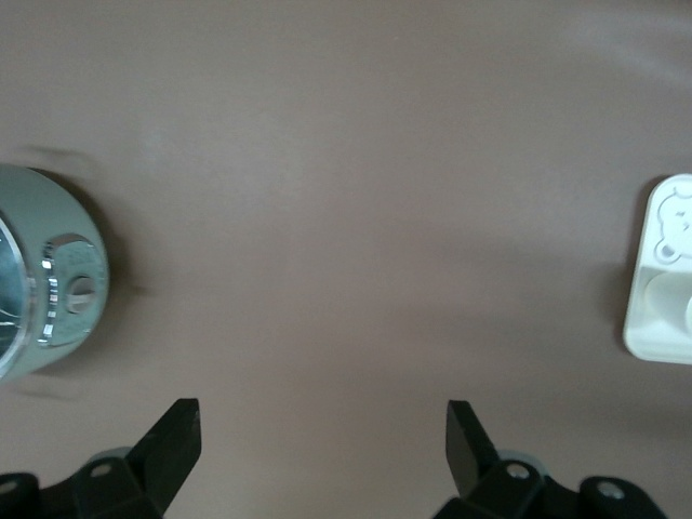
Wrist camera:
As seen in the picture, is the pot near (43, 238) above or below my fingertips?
Above.
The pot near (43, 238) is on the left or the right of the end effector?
Left.
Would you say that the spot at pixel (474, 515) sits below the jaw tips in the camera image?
Yes.
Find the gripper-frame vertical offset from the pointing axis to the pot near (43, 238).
0.066 m up.
